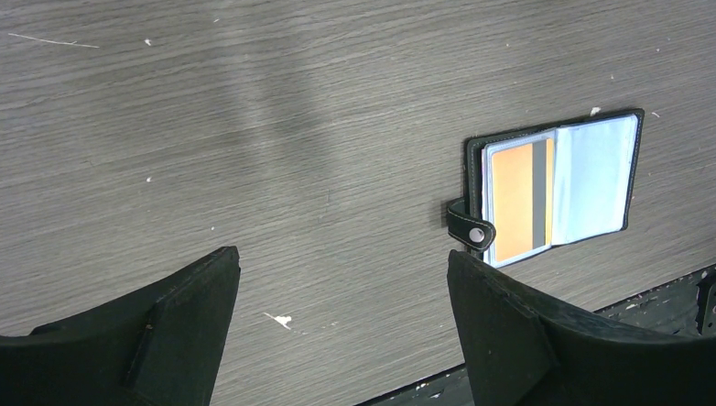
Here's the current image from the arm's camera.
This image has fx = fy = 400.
Question: Please report the distance between the lens and the spot at (514, 256). (Unit: cm)
Answer: 30.7 centimeters.

Question: Which is at less depth: the spot at (521, 337) or the spot at (483, 59)?
Answer: The spot at (521, 337).

Question: depth of the spot at (406, 183)
(Unit: cm)
Answer: 27.3 centimeters.

Question: What is the direct line distance between the spot at (483, 59) and the spot at (235, 161)? (Unit: cm)
Answer: 17.4 centimeters.

Question: Which is farther from the spot the photo was taken from, the spot at (437, 219) or the spot at (235, 161)?
Answer: The spot at (437, 219).

